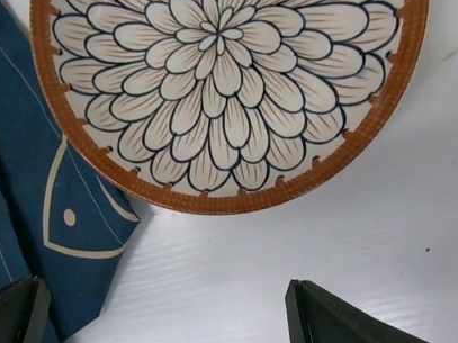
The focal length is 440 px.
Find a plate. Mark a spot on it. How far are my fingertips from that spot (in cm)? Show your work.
Where the fingertips would meet: pixel (164, 289), depth: about 14.9 cm
Plate: pixel (218, 89), depth: about 26.4 cm
Ahead = object depth - fingertip depth = 26.4 - 14.9 = 11.5 cm
Right of the fingertips: about 2.8 cm
Down from the fingertips: about -10.5 cm
Total distance = sqrt(ahead^2 + right^2 + down^2) = sqrt(11.5^2 + 2.8^2 + (-10.5)^2) = 15.8 cm
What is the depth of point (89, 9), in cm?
25.9
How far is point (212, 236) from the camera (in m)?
0.287
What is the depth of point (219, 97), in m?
0.265
